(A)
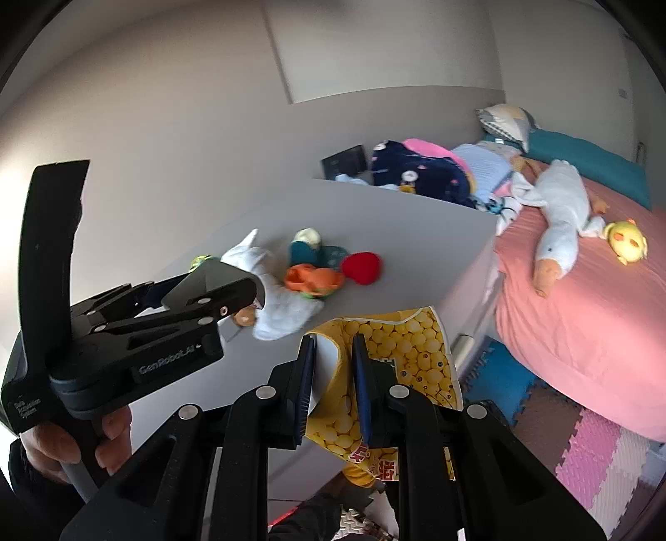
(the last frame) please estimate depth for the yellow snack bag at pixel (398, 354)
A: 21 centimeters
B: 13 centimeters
B
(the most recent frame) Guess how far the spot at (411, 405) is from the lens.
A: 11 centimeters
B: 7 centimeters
B
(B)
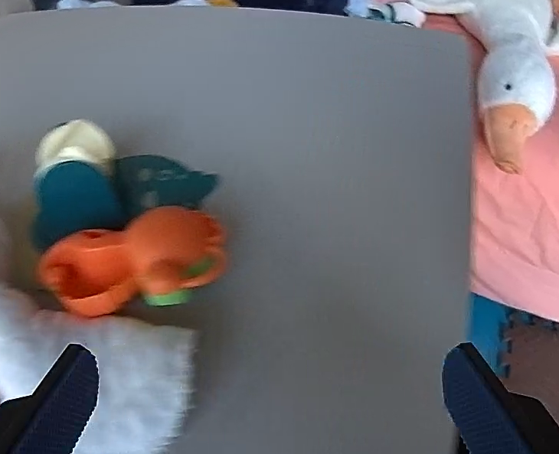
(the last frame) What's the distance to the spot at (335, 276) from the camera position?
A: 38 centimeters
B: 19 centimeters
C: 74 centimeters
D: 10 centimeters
B
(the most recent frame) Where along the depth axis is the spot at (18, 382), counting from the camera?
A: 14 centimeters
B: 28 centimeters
A
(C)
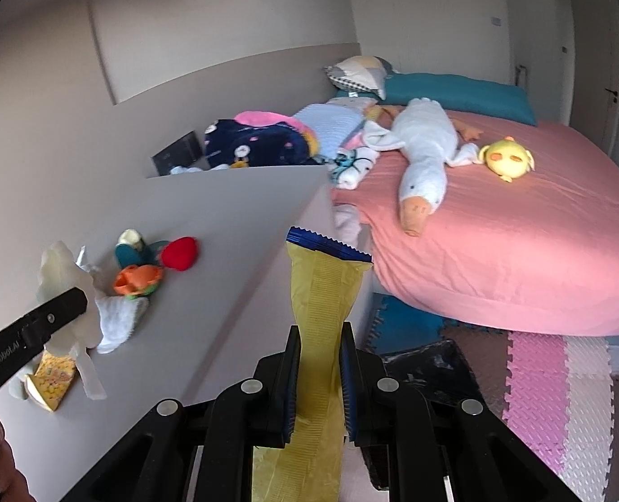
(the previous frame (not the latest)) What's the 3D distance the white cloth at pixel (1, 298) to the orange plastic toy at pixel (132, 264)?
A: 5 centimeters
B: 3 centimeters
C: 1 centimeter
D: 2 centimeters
A
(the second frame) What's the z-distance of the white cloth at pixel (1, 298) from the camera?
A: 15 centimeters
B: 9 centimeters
A
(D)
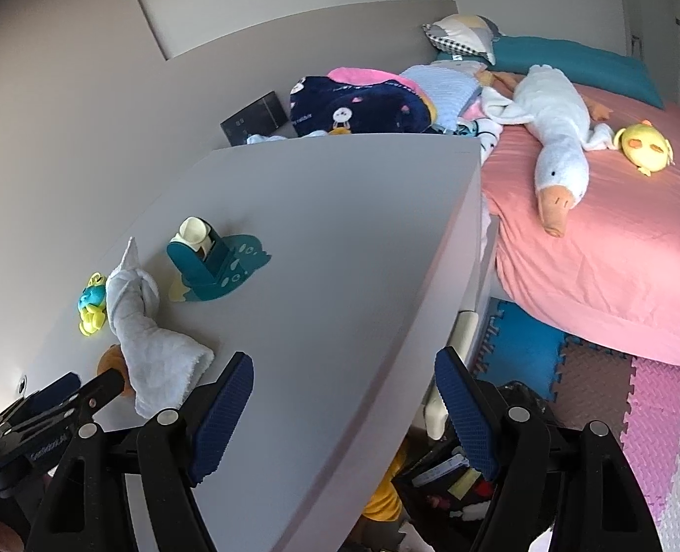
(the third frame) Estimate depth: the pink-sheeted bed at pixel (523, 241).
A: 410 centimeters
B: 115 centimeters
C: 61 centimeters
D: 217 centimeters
C
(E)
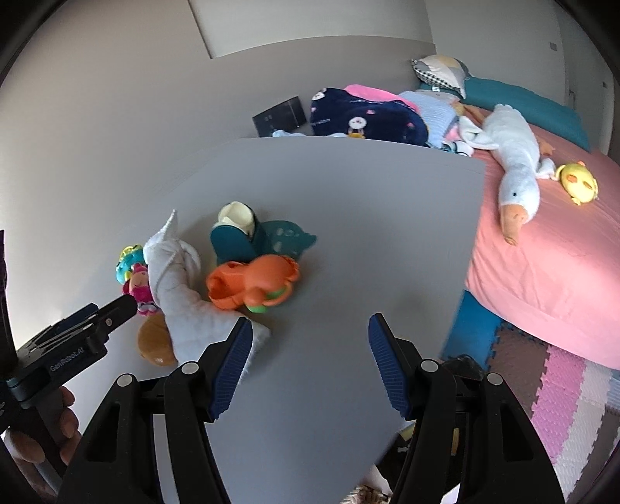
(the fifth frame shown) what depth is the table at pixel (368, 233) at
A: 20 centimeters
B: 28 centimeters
A
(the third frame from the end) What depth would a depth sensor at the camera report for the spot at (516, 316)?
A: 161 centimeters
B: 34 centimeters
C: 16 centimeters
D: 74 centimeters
D
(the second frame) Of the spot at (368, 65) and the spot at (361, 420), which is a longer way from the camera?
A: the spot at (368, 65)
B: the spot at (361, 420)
A
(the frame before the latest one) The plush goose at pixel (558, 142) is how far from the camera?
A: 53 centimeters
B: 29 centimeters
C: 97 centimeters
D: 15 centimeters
A
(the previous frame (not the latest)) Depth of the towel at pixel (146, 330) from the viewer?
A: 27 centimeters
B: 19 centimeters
B
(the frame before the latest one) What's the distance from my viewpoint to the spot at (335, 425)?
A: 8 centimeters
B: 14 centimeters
B
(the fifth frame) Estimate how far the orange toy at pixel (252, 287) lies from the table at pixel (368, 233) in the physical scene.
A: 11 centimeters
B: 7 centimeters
A
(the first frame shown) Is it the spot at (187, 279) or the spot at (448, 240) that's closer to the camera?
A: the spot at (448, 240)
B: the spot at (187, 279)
B
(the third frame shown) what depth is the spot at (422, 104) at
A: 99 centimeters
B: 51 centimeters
A
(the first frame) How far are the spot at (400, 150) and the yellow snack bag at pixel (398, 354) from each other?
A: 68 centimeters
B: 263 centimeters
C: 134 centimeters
A
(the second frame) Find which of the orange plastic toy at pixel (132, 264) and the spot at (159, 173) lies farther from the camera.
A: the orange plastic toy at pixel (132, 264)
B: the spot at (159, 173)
B
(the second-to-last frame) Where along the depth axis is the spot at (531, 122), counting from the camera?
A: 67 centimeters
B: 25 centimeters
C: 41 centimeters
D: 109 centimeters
A
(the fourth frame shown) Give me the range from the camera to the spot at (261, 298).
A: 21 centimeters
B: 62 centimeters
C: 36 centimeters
A
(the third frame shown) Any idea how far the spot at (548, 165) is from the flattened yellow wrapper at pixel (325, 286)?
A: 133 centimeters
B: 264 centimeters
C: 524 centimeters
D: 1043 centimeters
A
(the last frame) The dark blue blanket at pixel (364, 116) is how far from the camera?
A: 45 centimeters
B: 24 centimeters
A
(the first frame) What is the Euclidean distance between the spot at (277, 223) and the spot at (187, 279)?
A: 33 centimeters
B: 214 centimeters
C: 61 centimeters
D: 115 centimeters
A
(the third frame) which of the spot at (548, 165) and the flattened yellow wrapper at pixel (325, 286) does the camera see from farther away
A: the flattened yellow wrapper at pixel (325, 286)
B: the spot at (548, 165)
B
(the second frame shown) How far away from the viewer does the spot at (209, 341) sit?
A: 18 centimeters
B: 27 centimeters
A
